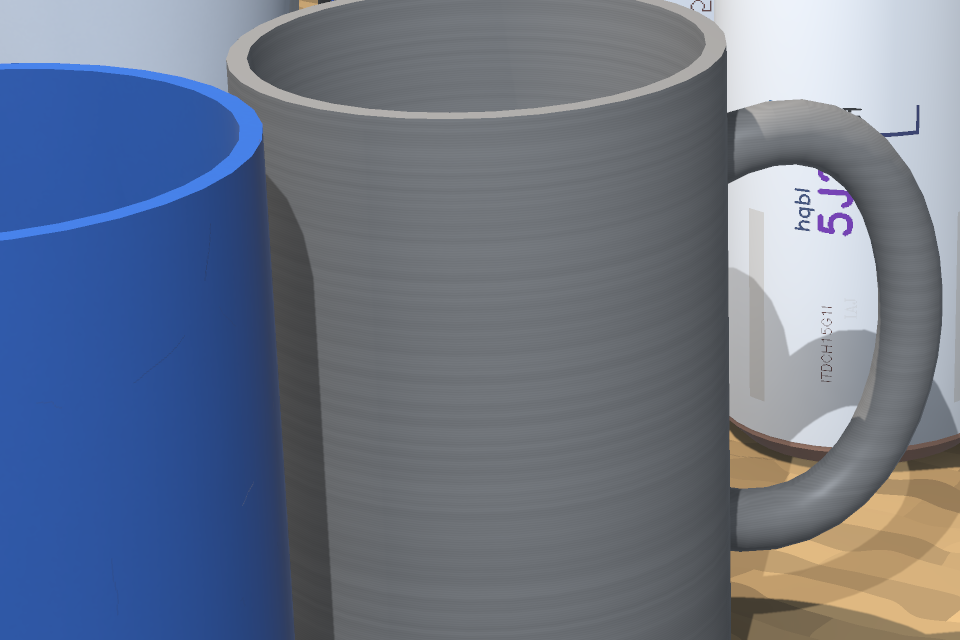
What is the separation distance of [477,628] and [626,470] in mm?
31

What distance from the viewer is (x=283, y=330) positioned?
17.34 inches

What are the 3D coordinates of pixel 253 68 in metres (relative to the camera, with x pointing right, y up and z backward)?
(-0.034, 0.037, -0.454)

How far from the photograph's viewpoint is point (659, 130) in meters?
0.425

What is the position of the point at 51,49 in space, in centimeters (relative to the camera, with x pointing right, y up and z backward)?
(-8.4, 5.3, -60.1)

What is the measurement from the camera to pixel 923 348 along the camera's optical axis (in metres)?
0.478

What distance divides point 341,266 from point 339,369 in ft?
0.052

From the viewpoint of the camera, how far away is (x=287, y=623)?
414 millimetres

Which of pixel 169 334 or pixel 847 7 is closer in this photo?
pixel 169 334

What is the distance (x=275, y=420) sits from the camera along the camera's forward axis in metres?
0.404

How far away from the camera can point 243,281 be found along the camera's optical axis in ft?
1.271

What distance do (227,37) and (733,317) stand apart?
120 mm

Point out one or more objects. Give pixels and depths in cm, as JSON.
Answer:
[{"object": "mug", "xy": [541, 315], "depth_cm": 42.5}]

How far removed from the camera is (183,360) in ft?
1.241

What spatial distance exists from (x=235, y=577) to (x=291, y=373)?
2.10 inches

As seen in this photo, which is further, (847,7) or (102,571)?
(847,7)

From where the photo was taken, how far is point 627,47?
1.554ft

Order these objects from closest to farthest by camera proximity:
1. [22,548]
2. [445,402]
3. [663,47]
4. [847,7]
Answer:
[22,548] → [445,402] → [663,47] → [847,7]
